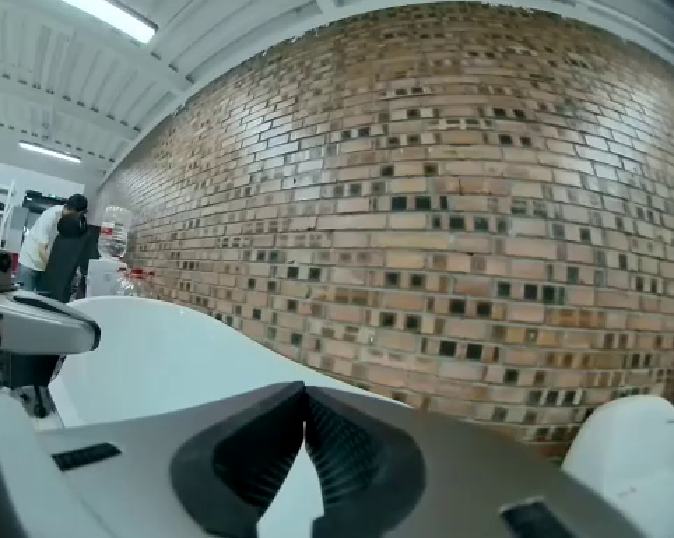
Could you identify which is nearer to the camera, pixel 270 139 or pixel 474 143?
pixel 474 143

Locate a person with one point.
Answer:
(49, 242)

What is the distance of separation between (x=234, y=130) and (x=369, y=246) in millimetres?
1045

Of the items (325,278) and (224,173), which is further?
(224,173)

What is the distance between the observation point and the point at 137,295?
0.871m

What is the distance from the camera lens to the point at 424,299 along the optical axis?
60.0cm

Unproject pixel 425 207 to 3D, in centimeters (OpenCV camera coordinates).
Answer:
(27.4, -18.8, 63.0)

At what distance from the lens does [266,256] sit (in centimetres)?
80.6

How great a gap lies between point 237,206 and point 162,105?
2450 mm

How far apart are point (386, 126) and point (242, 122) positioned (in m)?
0.820

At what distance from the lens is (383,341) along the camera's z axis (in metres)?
0.621

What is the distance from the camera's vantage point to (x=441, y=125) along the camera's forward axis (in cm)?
63.5

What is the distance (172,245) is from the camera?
1083 millimetres

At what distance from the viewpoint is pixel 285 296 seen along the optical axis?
2.471ft

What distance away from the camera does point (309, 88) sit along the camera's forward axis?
2.790 ft

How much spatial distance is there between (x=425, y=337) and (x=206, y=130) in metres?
1.697

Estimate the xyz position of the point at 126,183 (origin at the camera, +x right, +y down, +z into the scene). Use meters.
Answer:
(-2.516, -1.116, 1.745)
